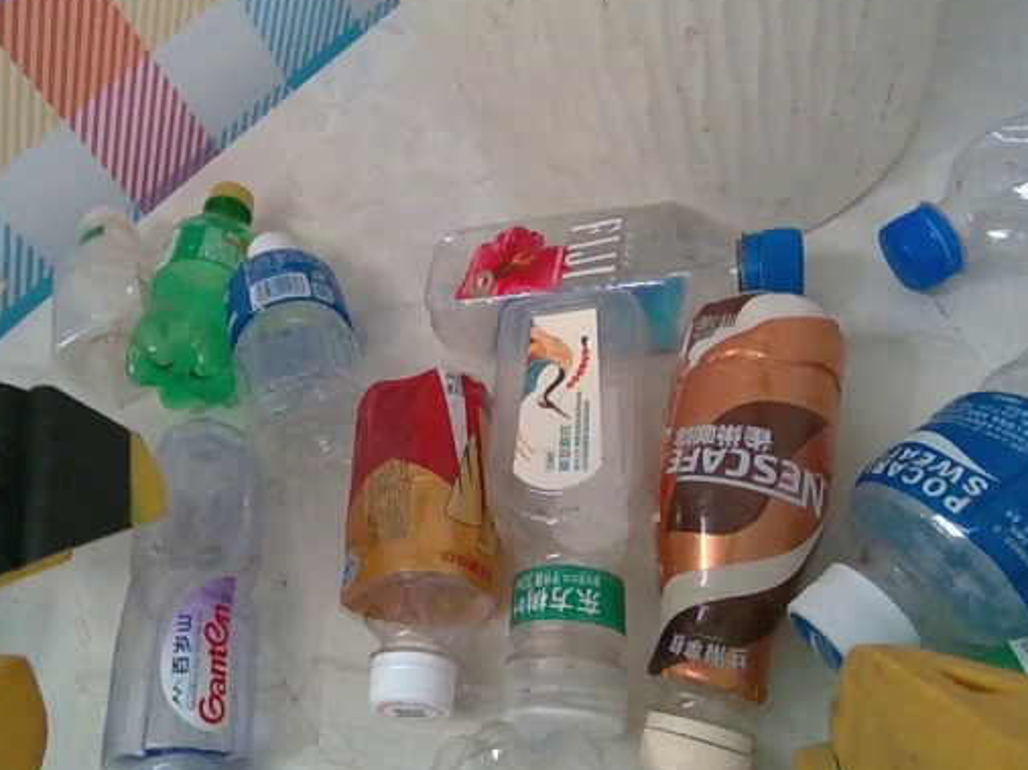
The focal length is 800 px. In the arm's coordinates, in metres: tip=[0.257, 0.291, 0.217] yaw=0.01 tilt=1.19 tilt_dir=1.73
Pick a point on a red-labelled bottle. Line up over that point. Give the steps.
Red-labelled bottle: pixel (417, 515)
Going straight down, the gripper lands: below the picture
Error right in the picture ≈ -0.061 m
Error up in the picture ≈ 0.124 m
Picture right, in the arm's axes = (cos(yaw), sin(yaw)) = (cos(0.01), sin(0.01)) = (1.000, 0.010)
Picture up, in the arm's axes = (-sin(yaw), cos(yaw)) = (-0.010, 1.000)
Move = error right · picture right + error up · picture up = -0.061 · (1.000, 0.010) + 0.124 · (-0.010, 1.000) = (-0.062, 0.123) m
Goal = tip + move = (0.257, 0.291) + (-0.062, 0.123) = (0.195, 0.414) m
Length of the move = √((-0.062)² + 0.123²) = 0.138 m
Lined up already (within 0.02 m)? 0.138 ≥ 0.02, so no
